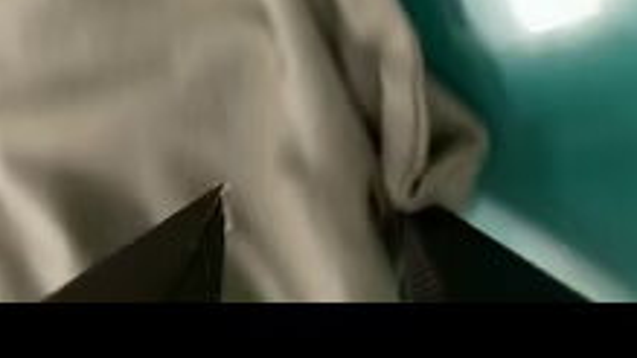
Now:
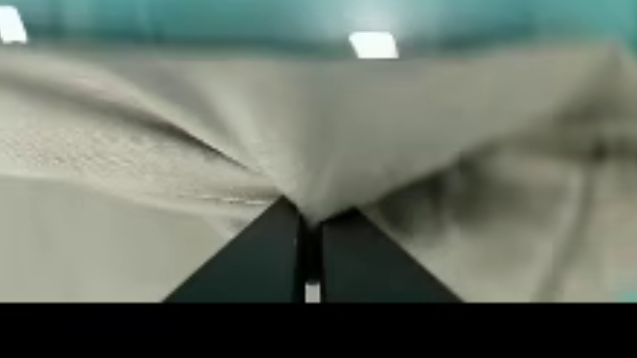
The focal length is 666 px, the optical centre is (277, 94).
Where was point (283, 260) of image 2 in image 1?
on the gripper
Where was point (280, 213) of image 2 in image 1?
on the gripper
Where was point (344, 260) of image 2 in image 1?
on the gripper
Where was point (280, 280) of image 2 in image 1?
on the gripper
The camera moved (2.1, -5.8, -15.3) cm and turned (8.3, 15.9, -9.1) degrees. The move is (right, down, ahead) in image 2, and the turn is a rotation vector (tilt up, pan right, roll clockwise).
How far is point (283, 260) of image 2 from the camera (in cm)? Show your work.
Match in image 1: it moves with the camera, so can't triangulate
Estimated depth ~ 14.5 cm
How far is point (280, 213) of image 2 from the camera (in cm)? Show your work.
Match in image 1: it moves with the camera, so can't triangulate
Estimated depth ~ 17.2 cm
